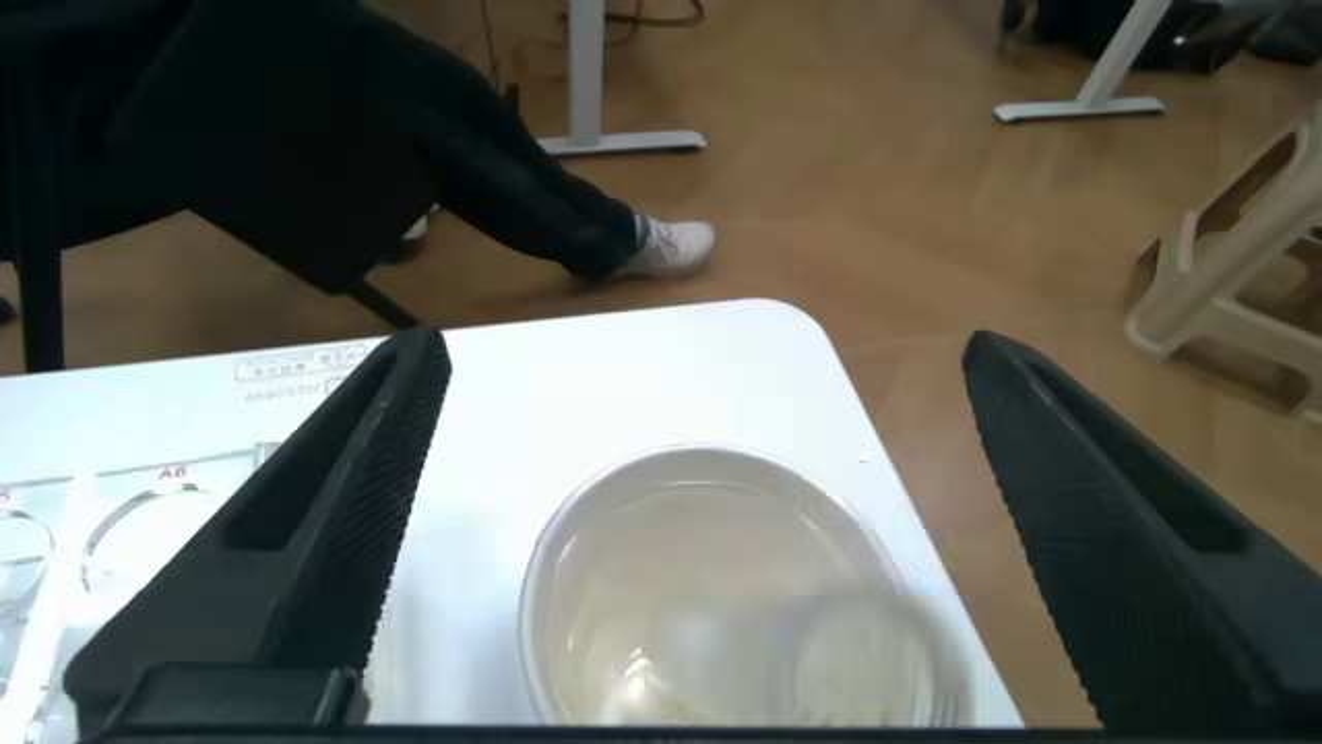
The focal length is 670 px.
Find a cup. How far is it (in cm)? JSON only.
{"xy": [703, 459], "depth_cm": 15.0}
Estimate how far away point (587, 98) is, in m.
1.462
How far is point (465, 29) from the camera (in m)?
1.946
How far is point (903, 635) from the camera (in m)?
0.130
